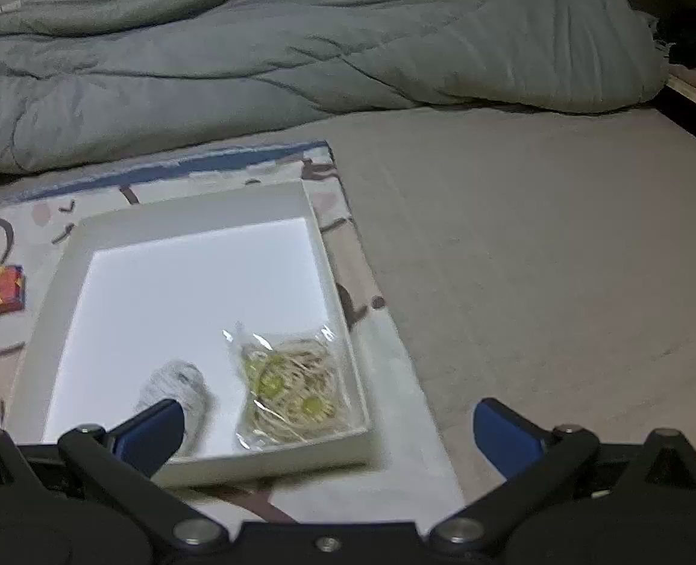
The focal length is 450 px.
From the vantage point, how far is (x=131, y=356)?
1.201ft

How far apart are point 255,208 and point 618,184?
0.55m

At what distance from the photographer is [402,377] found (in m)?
0.33

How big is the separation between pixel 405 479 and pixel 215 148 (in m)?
0.59

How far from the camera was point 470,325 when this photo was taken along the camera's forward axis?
40.9 cm

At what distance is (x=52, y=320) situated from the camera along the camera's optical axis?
363 mm

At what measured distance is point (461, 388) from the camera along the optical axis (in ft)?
1.17

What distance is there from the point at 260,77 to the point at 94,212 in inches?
14.49

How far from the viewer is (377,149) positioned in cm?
66.6

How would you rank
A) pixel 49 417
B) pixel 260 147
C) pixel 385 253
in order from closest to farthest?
pixel 49 417 → pixel 385 253 → pixel 260 147

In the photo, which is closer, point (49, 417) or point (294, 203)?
point (49, 417)

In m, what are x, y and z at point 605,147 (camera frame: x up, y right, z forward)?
(0.250, 0.477, 0.702)

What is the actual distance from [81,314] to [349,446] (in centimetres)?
31.7

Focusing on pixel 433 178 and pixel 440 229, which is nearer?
pixel 440 229

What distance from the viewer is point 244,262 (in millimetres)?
461

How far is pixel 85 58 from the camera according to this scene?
69.4 cm

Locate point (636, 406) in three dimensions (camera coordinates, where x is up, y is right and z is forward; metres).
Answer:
(-0.109, 0.258, 0.330)

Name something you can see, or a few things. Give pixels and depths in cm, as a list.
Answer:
- rumpled grey duvet [262, 53]: 68.9 cm
